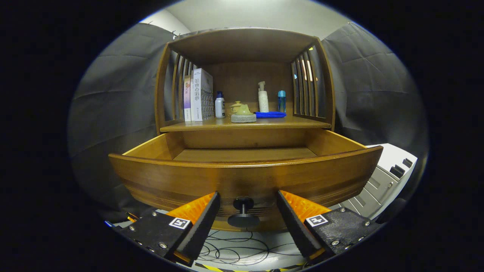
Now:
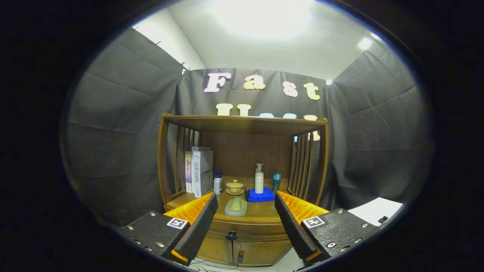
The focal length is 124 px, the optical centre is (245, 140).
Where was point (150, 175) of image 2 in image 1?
[147, 129]
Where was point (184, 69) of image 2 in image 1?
[175, 35]
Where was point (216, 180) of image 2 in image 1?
[217, 100]
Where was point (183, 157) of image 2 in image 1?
[182, 81]
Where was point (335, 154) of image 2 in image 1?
[335, 96]
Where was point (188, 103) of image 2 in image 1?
hidden
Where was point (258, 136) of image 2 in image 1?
[256, 64]
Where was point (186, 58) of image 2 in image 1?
[174, 29]
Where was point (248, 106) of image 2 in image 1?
hidden
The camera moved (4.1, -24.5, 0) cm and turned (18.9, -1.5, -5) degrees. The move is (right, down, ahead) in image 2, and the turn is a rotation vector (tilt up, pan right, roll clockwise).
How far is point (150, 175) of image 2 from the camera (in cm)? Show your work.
In image 1: (147, 129)
Lens distortion: too large to triangulate
Depth ≈ 74.9 cm
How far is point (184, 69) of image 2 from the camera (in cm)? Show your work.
In image 1: (175, 35)
Lens distortion: too large to triangulate
Depth ≈ 125.4 cm
